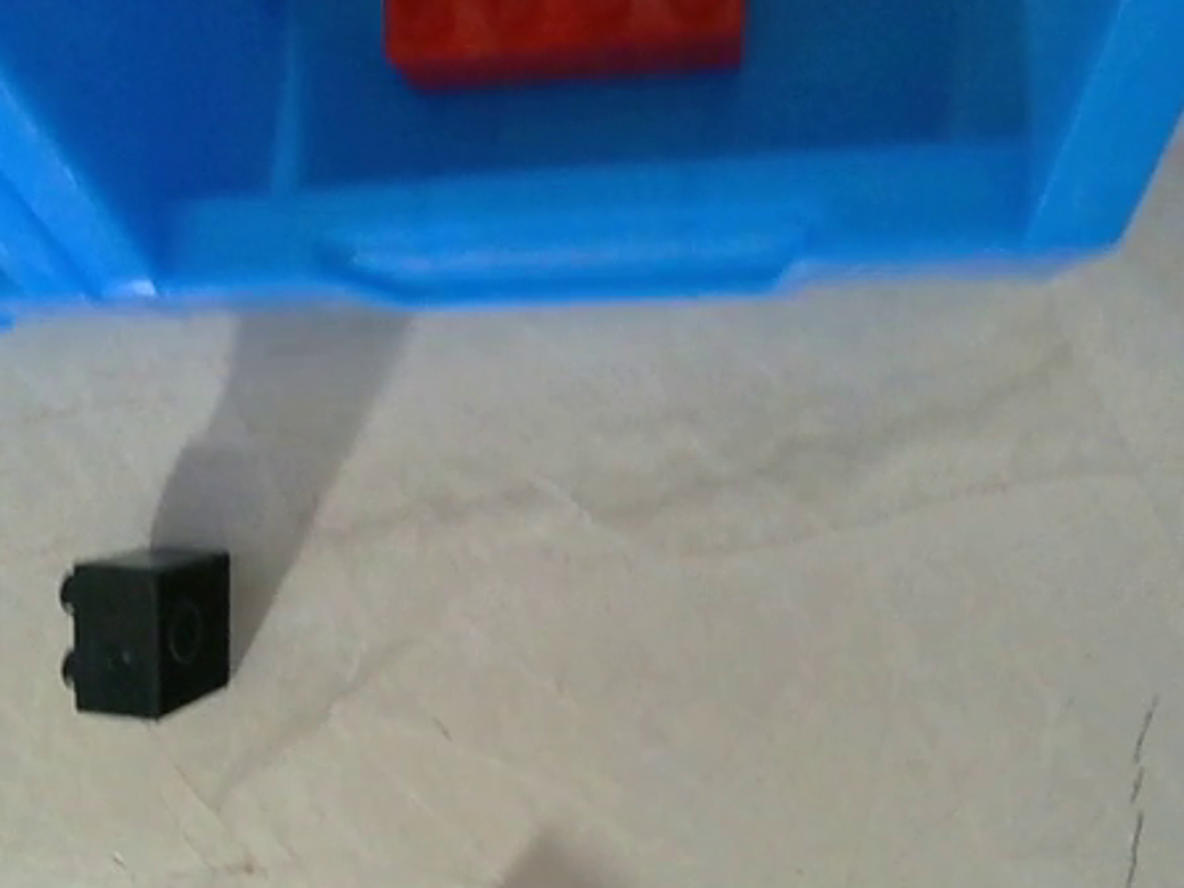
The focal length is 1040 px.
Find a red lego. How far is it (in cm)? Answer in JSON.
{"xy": [471, 17], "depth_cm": 18.4}
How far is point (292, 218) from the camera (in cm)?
16.3
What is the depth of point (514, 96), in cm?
20.2
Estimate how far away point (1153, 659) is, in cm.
19.1
